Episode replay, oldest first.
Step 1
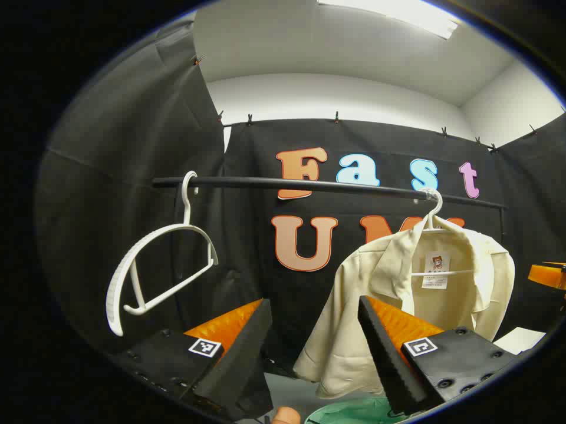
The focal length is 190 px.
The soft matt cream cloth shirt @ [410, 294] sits 0.27 metres from the camera.
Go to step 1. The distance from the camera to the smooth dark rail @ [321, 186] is 0.30 metres.
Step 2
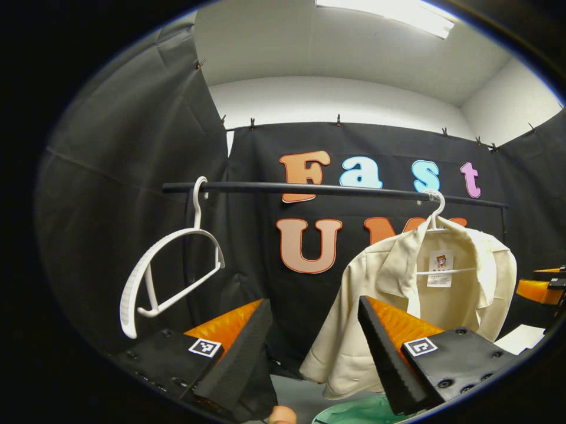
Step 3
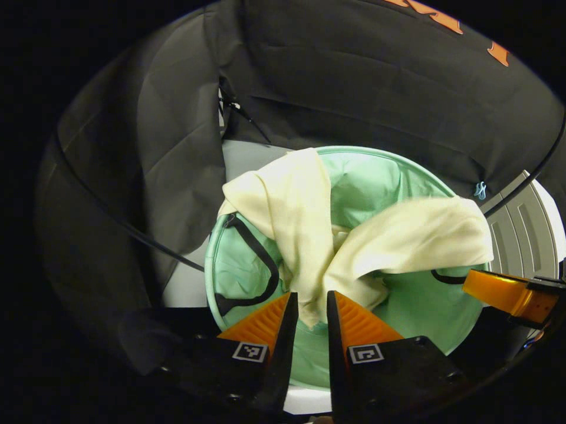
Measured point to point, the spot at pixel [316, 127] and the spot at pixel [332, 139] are 0.10 metres apart.
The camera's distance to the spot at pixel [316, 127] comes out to 0.78 metres.
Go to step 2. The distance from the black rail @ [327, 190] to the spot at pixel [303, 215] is 0.69 metres.
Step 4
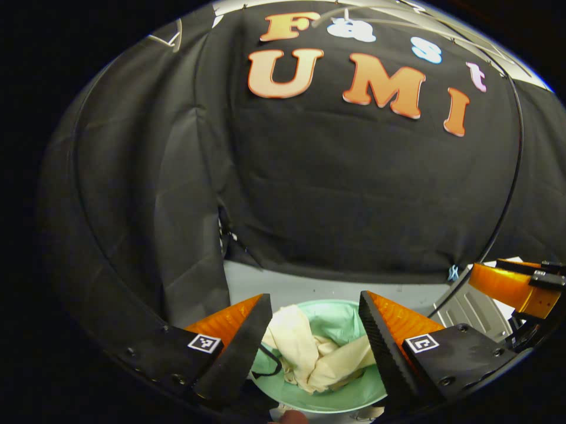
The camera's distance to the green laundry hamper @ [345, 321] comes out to 0.42 metres.
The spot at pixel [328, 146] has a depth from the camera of 0.73 metres.
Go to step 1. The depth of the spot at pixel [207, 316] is 0.72 metres.
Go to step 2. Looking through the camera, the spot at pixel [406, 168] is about 0.92 metres away.
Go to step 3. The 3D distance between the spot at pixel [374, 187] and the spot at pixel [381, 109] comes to 0.59 metres.
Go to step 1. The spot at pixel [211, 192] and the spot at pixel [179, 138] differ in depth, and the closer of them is the spot at pixel [179, 138].
